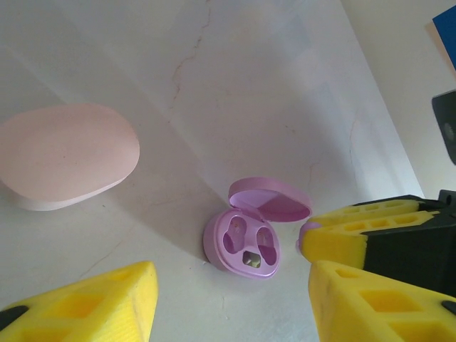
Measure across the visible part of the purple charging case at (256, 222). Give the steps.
Actual span ~ 6.0 cm
Edge pixels: (227, 270), (282, 181)
Span in pixels = sqrt((282 - 227)**2 + (270 - 181)**2) = 105 px
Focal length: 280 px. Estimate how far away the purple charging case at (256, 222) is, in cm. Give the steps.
Distance from the camera = focal length * actual span / span in pixels = 280 * 6.0 / 105 = 16.0 cm
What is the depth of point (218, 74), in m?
0.240
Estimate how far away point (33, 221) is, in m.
0.120
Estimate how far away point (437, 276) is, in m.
0.119
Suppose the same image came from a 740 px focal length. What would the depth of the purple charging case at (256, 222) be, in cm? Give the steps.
Distance from the camera = focal length * actual span / span in pixels = 740 * 6.0 / 105 = 42.3 cm
